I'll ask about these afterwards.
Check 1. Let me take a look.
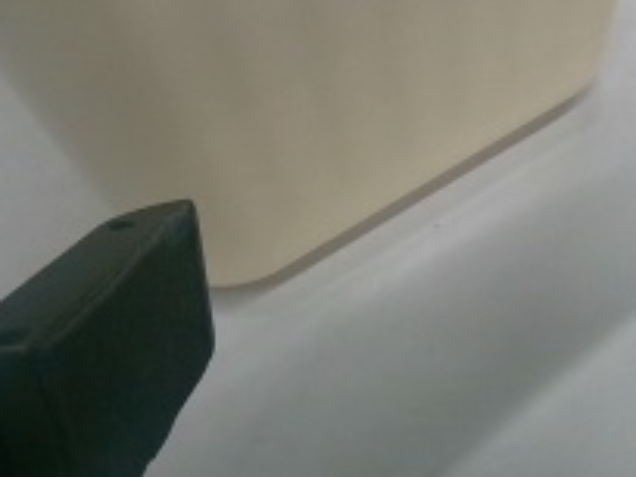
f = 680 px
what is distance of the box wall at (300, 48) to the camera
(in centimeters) 11.6 cm.
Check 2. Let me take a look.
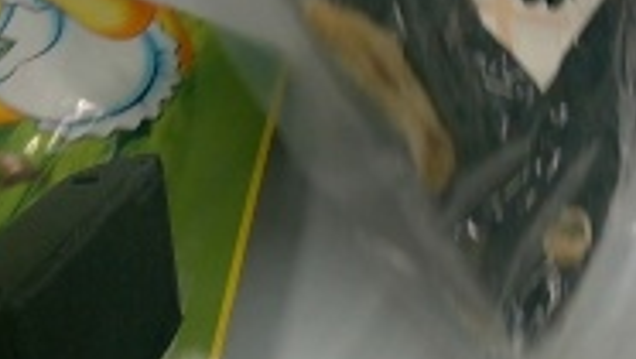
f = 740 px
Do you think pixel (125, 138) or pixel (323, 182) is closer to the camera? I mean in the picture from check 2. Pixel (125, 138).
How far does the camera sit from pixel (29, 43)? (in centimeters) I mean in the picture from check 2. 16.1 cm.
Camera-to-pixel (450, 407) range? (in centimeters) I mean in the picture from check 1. 13.2 cm.
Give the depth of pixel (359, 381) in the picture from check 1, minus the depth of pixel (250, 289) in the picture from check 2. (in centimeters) -2.4 cm.
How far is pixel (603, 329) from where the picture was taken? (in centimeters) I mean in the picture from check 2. 16.8 cm.
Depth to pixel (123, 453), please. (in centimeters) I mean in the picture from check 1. 8.0 cm.
